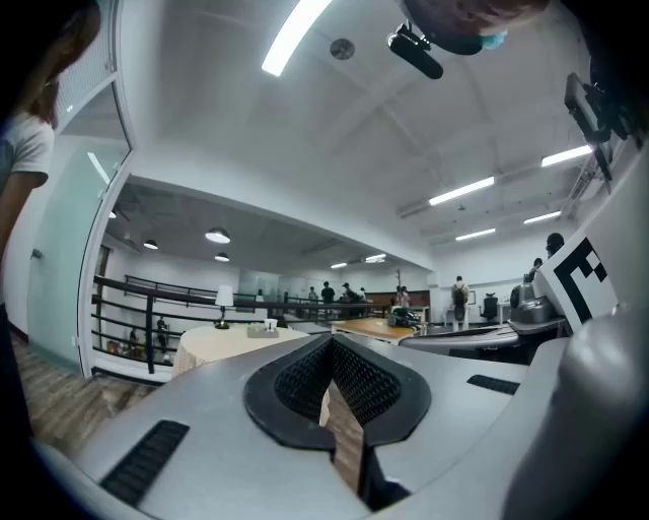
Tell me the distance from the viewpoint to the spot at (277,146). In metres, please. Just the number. 2.04
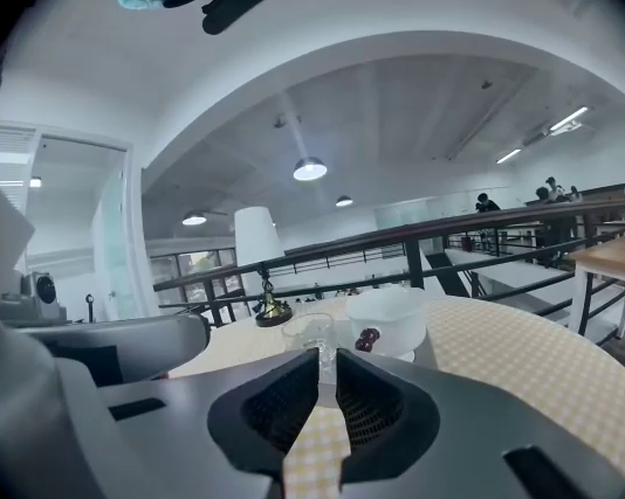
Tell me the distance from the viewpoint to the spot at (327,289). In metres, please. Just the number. 0.83
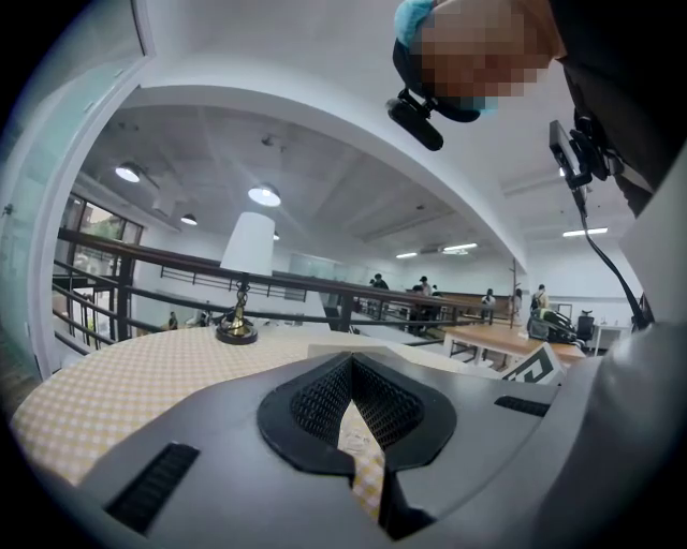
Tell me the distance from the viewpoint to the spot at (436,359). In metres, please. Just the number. 0.48
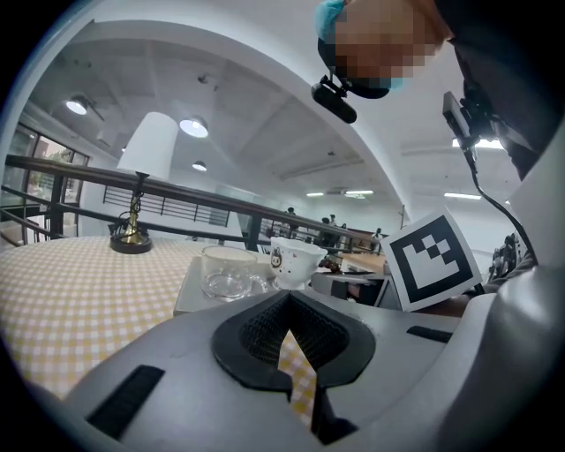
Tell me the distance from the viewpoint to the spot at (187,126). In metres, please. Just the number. 1.55
